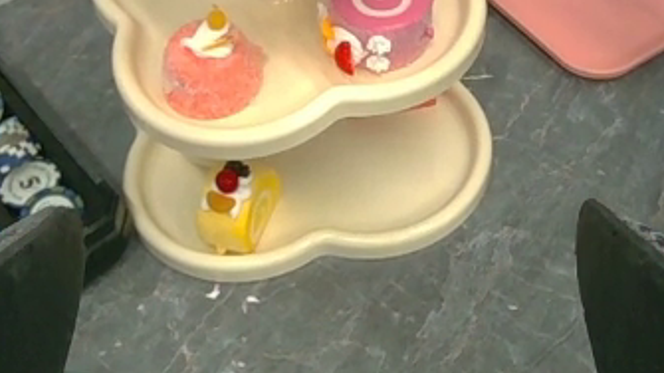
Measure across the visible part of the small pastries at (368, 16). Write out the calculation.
Actual size ≈ 6.0 cm
Edges: (320, 16), (431, 16)
Size in the image = 431 - 320 = 111 px
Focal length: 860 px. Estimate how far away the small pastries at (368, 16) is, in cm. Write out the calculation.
Depth = focal length * actual size / size in the image = 860 * 6.0 / 111 = 46.5 cm
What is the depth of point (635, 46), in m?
0.636
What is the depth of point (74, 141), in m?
0.620
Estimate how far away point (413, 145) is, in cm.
58.6
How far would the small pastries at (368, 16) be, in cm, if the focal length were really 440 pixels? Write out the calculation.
Depth = focal length * actual size / size in the image = 440 * 6.0 / 111 = 23.8 cm
